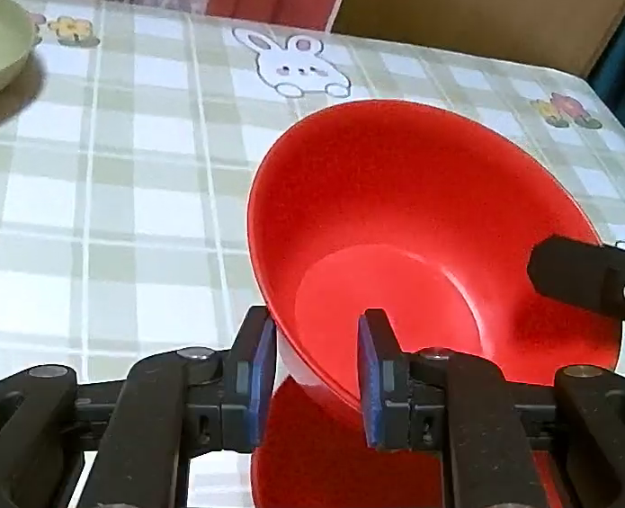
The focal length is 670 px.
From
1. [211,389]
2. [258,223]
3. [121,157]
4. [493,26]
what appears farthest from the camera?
[493,26]

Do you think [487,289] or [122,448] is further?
[487,289]

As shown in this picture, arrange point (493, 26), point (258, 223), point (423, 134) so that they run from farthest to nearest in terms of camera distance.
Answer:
point (493, 26), point (423, 134), point (258, 223)

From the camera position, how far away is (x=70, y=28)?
0.423 m

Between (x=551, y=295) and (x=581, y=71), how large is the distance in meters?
0.567

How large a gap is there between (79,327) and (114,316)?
0.017 m

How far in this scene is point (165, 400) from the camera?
9.0 centimetres

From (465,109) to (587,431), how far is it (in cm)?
46.2

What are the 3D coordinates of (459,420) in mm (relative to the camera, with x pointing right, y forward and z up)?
(19, 87, -23)

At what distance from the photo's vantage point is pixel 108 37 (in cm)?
43.0

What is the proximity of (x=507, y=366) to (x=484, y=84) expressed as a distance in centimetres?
40.4

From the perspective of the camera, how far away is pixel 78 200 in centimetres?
32.7

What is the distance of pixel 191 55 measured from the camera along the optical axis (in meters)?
0.444

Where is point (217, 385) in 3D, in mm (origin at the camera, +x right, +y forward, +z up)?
(-15, 107, -21)

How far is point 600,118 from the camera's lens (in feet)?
1.940

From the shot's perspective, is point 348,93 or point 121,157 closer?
point 121,157

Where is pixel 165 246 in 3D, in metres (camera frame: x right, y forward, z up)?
(-0.072, 0.327, 0.003)

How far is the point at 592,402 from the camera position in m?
0.087

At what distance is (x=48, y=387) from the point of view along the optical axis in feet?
0.298

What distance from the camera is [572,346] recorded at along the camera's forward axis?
0.195 m

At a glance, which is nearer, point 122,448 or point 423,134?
point 122,448

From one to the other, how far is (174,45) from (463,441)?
420 mm

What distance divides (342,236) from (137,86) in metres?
0.240
